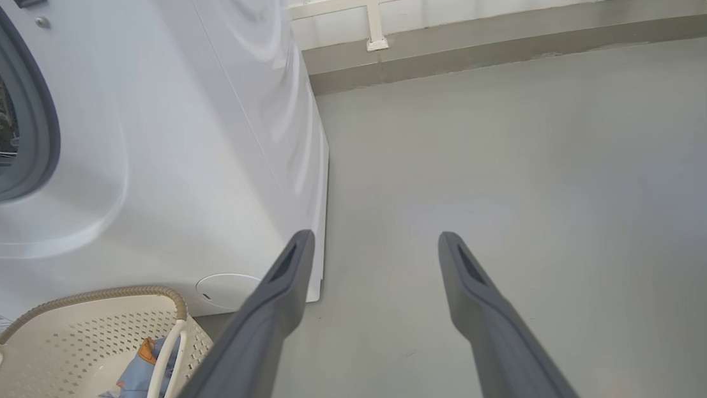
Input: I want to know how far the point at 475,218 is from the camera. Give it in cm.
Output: Maybe 55 cm.
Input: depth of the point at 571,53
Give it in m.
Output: Its depth is about 0.91 m.
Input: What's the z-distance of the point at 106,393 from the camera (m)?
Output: Estimated at 0.45 m.
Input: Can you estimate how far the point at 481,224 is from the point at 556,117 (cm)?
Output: The distance is about 38 cm.
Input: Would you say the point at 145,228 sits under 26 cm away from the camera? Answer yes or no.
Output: no
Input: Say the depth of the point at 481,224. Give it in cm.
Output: It's about 54 cm away.
